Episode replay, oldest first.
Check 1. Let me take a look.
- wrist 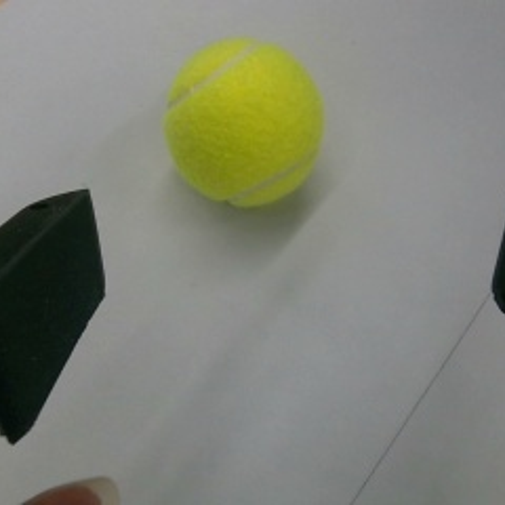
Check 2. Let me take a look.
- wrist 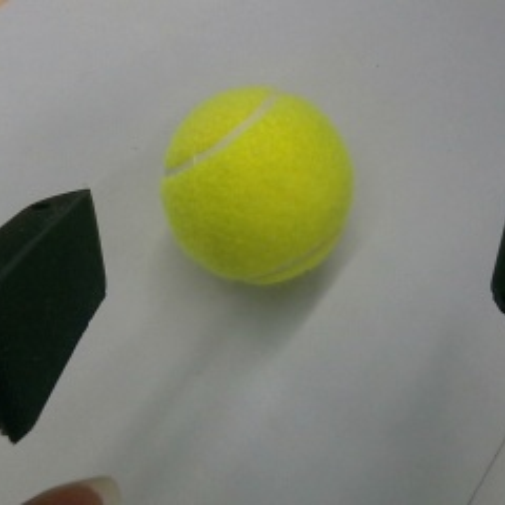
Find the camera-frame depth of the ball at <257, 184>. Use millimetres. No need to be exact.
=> 129
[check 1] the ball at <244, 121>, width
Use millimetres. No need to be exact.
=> 61
